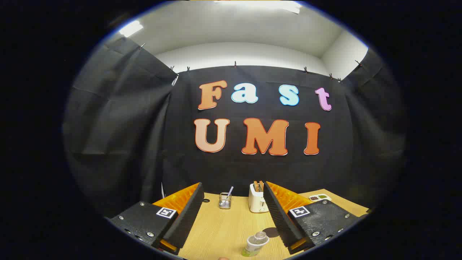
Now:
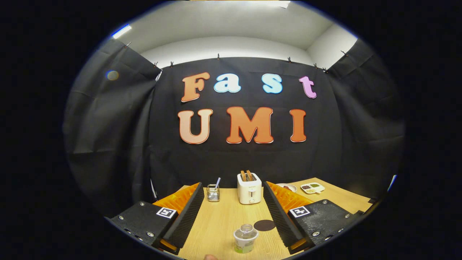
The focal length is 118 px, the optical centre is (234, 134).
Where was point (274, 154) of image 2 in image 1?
[287, 166]
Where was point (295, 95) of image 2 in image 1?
[311, 108]
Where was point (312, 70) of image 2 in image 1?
[328, 81]
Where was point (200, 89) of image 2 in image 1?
[217, 97]
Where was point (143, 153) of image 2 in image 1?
[157, 157]
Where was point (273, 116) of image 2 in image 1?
[288, 128]
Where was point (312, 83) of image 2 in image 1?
[327, 95]
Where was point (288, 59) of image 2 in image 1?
[305, 69]
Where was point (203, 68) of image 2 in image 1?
[220, 76]
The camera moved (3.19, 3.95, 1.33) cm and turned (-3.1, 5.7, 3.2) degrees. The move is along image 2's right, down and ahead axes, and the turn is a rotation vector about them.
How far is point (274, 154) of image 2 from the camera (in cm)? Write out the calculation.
In image 1: (287, 166)
Lens distortion: too large to triangulate
Depth by eye ≈ 83.2 cm
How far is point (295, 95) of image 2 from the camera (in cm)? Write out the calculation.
In image 1: (311, 108)
Lens distortion: too large to triangulate
Depth by eye ≈ 87.7 cm
